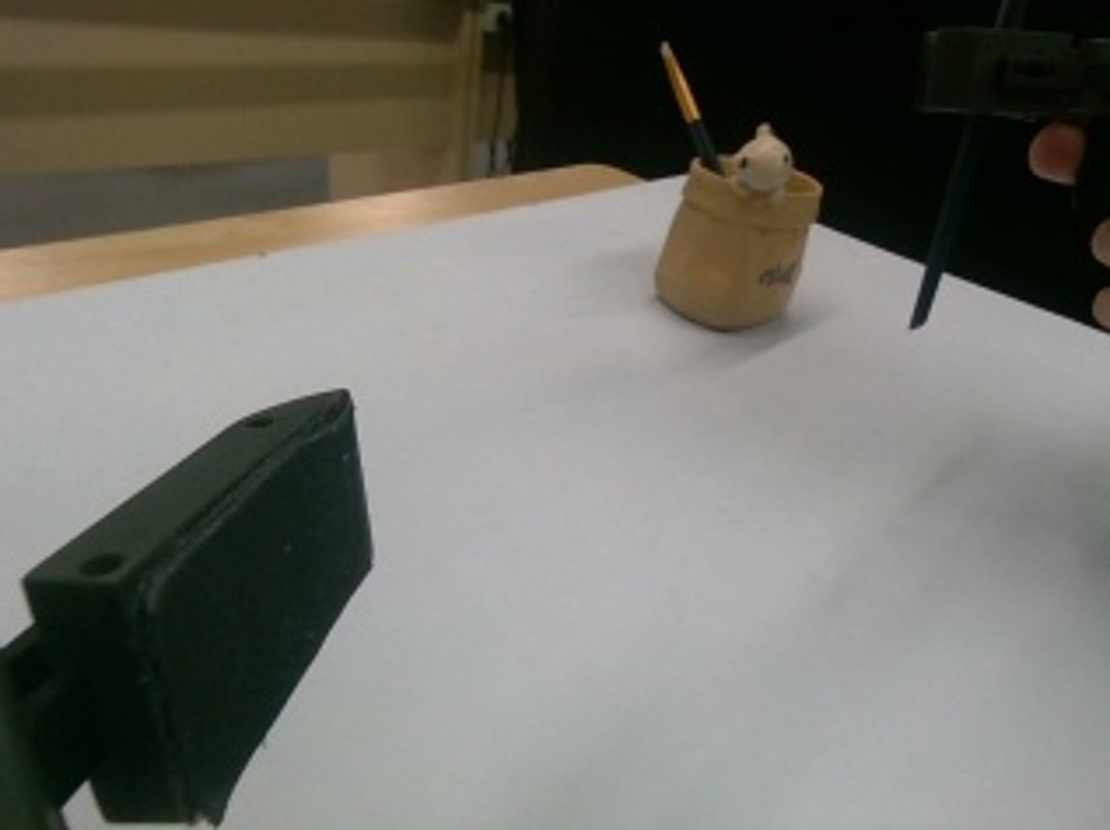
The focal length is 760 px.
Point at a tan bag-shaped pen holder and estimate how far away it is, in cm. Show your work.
Pixel: (737, 236)
Endpoints: (711, 323), (754, 193)
Apparent span = √((754 - 711)² + (323 - 193)²) = 137 px
Actual span ≈ 7.1 cm
Distance from the camera = focal length × actual span / apparent span = 760 × 7.1 / 137 = 39.4 cm
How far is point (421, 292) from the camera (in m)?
0.389
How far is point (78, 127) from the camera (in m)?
1.281
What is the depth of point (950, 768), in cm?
20.9
